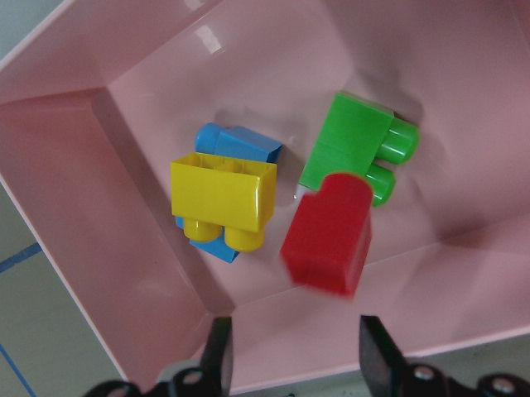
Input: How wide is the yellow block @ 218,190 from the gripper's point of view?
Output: Somewhere near 6.7 cm.
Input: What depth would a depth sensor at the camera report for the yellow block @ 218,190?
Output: 24.0 cm from the camera.
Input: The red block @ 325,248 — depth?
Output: Approximately 19.5 cm.
